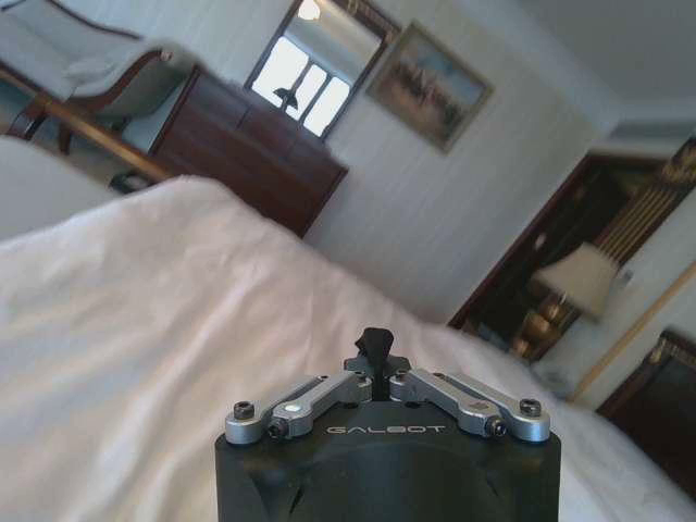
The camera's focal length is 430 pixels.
Is it more than 620 centimetres from the camera to point (x=290, y=52)?

No

Pick the nearer of point (x=60, y=444) and point (x=149, y=35).

Point (x=60, y=444)

Distance of point (x=259, y=40) from the lens? Round it. Don't use digits.

Two hundred ninety-six centimetres

Looking at this photo, what's the depth of point (x=455, y=265)? Round it. Don't use digits.

Three hundred sixty-four centimetres

What distance separates point (x=585, y=158) from the camera? Round it. Don't use digits.

Three hundred thirty-nine centimetres

Point (x=502, y=83) — depth? Round it. Don't use digits.

Three hundred twenty-one centimetres

